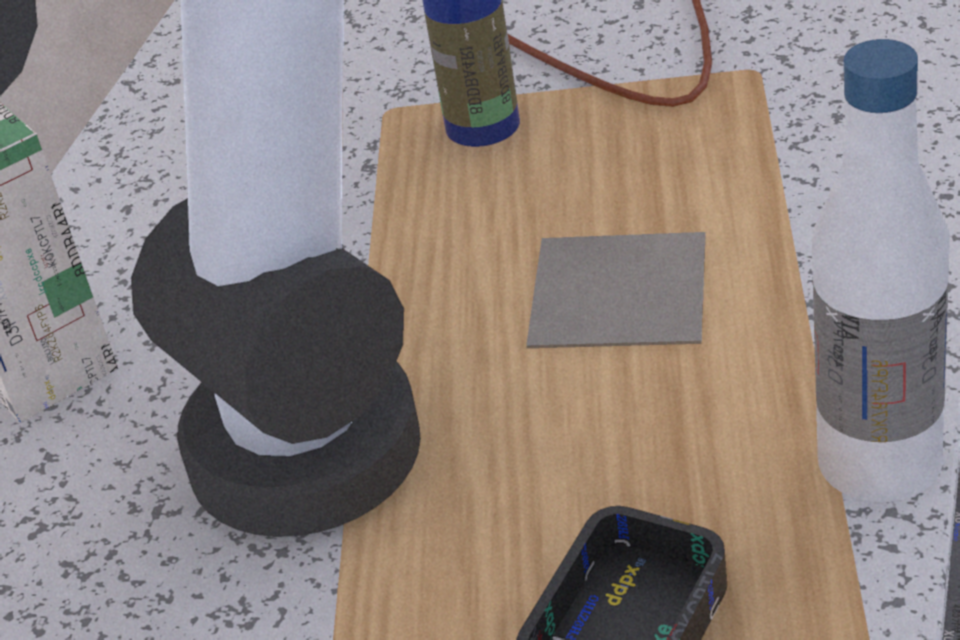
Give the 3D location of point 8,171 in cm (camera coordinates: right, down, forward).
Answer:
(-23.9, -7.5, 94.4)

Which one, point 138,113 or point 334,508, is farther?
point 138,113

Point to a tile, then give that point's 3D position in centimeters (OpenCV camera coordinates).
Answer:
(618,291), at (7.7, -1.6, 103.5)

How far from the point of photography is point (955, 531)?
6.380 ft

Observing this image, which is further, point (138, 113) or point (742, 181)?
point (138, 113)

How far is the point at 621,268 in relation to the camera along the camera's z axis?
3.445ft

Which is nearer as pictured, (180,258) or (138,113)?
(180,258)

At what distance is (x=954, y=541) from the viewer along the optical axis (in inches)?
76.16

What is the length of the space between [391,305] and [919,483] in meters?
0.266

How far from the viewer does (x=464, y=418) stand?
976 mm

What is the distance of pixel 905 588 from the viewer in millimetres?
848

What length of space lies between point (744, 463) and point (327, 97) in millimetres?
278

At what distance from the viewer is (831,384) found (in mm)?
859

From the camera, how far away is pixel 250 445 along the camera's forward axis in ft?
3.031

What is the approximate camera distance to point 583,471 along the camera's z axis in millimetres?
934

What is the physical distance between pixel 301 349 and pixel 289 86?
126mm

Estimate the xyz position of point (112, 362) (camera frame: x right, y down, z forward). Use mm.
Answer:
(-206, 24, 1041)

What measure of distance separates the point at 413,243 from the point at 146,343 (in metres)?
0.166
